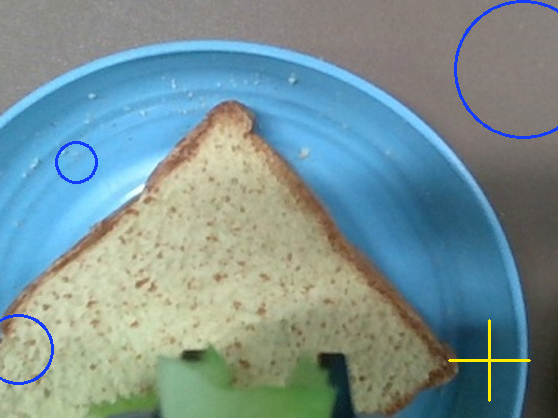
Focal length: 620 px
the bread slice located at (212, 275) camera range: 199 millimetres.
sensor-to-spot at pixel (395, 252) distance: 211 millimetres.
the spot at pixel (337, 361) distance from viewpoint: 155 millimetres.
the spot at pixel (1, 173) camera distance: 203 millimetres.
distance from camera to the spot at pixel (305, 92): 193 millimetres.
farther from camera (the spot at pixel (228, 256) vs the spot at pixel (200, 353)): The spot at pixel (228, 256).
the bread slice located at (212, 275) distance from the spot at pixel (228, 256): 8 millimetres.
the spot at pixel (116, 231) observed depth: 198 millimetres.
